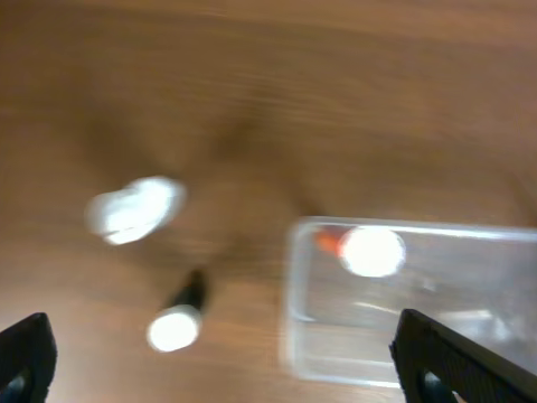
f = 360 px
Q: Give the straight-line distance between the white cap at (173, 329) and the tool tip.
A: The separation between the fingertips and the white cap at (173, 329) measures 20.3 cm.
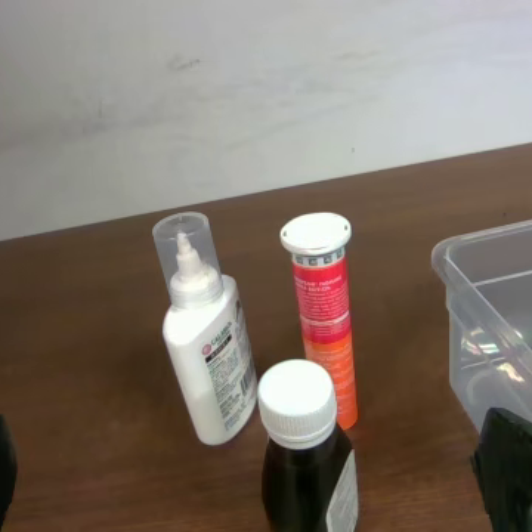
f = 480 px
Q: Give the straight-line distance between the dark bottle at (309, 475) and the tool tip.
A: The separation between the fingertips and the dark bottle at (309, 475) measures 10.3 cm.
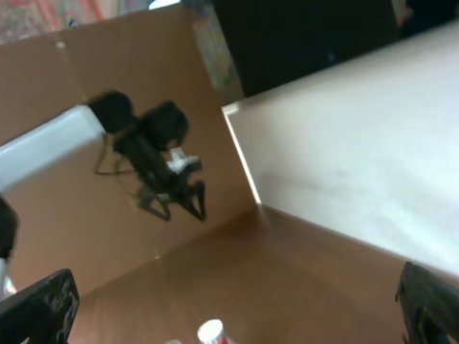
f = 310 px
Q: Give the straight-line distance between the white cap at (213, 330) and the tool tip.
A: The separation between the fingertips and the white cap at (213, 330) measures 35.0 cm.
